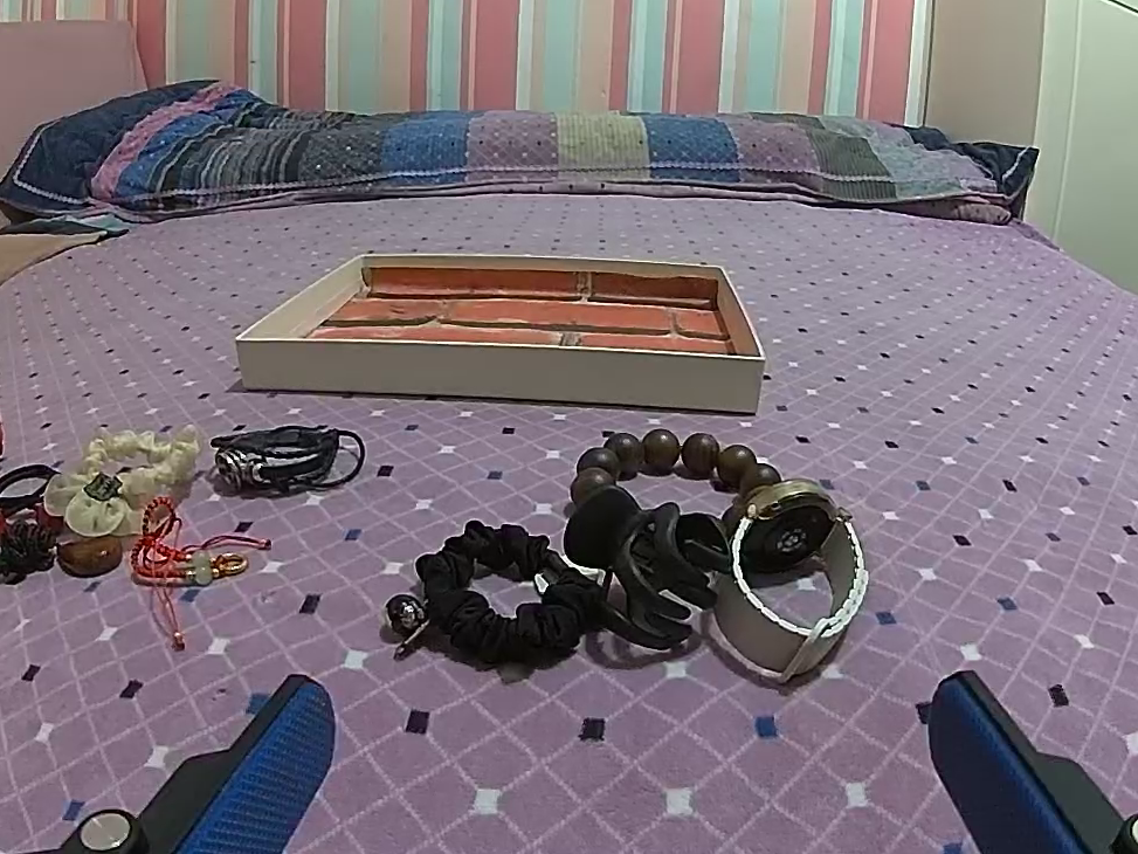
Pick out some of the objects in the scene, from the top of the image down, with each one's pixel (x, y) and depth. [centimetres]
white rectangular tray: [276, 352]; 41.2 cm
black leather bracelet: [285, 459]; 31.1 cm
brown bead bracelet: [735, 469]; 33.6 cm
cream scrunchie: [107, 493]; 27.6 cm
white wristwatch: [779, 527]; 26.8 cm
red string bracelet: [161, 566]; 24.8 cm
black scrunchie: [550, 629]; 22.9 cm

